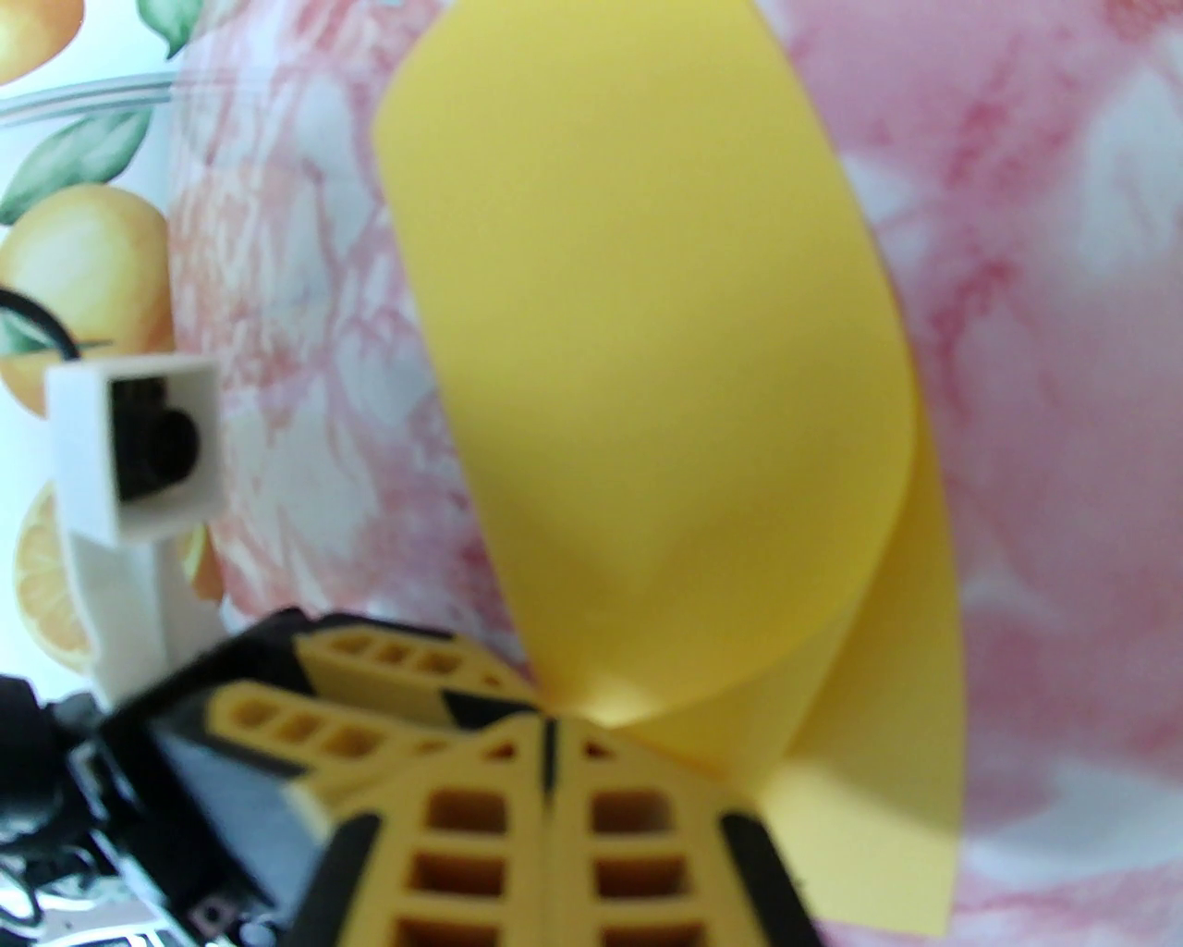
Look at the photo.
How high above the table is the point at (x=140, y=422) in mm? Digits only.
70
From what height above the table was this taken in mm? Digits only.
74
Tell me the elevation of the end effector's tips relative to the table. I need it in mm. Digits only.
26
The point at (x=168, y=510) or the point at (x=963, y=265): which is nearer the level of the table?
point at (x=963, y=265)
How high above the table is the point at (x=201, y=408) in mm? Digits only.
54
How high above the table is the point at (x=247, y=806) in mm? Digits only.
75
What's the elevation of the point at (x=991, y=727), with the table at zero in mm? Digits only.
0
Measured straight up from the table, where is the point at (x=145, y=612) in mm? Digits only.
81
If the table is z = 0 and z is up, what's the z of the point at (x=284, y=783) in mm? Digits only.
67
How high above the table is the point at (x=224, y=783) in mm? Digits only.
77
